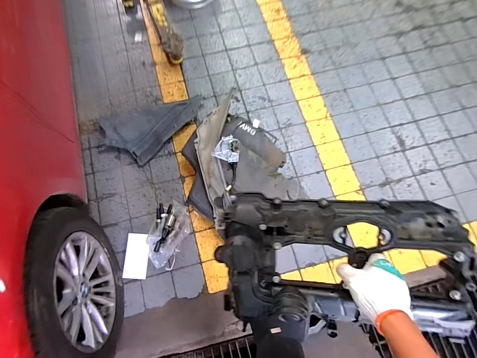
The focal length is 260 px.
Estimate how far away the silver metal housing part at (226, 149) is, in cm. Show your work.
Edges: (213, 151), (238, 161)
True size ≈ 13.1 cm
Size in pixels = √((238 - 213)² + (161 - 151)²) = 27 px
Distance = focal length · true size / size in pixels = 260 · 13.1 / 27 = 126.1 cm
